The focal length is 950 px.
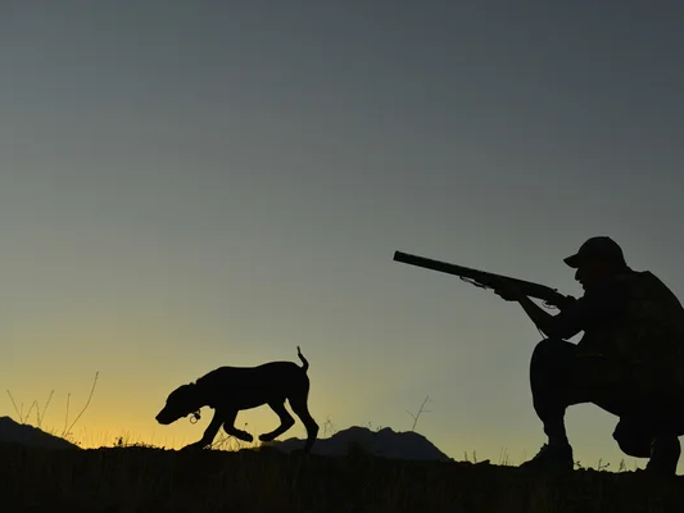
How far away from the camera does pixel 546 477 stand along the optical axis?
333 inches

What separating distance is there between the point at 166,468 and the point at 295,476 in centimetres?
115

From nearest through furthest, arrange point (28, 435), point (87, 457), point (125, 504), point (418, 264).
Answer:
point (125, 504)
point (87, 457)
point (28, 435)
point (418, 264)

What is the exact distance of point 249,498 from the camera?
7.38 meters

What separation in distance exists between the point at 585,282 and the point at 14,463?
20.2 ft

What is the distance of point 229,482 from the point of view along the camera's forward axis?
7755 mm

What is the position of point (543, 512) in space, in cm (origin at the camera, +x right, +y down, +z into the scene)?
(156, 198, 734)

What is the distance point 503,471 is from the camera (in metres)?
8.76

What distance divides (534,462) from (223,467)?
3.15m

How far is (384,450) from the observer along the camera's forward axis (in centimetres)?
1063

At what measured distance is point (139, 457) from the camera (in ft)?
28.2

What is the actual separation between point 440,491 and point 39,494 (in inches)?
125

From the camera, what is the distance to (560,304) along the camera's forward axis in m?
11.0

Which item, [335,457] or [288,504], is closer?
[288,504]

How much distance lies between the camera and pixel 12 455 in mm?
8465

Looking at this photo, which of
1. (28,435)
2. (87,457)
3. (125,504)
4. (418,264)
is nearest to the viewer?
(125,504)

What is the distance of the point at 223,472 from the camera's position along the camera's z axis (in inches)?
315

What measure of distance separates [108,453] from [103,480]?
1056 mm

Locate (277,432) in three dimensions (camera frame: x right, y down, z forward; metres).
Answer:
(-0.93, 2.55, 13.75)

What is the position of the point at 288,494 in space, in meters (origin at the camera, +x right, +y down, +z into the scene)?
(-0.43, 1.89, 7.56)

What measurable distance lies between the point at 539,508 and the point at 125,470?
3.33 m

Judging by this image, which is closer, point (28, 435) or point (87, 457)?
point (87, 457)
